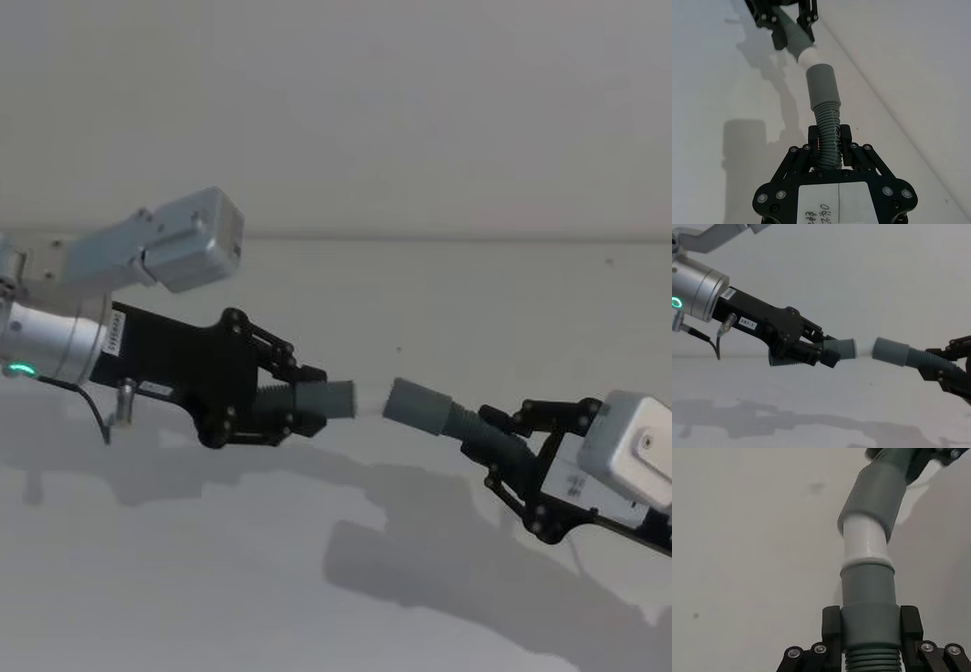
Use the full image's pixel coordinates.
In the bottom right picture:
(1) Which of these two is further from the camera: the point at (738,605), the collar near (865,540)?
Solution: the point at (738,605)
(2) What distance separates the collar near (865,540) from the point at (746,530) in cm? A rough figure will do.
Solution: about 26 cm
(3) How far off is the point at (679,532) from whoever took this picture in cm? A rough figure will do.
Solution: about 44 cm
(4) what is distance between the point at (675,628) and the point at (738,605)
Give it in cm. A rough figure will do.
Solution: about 7 cm
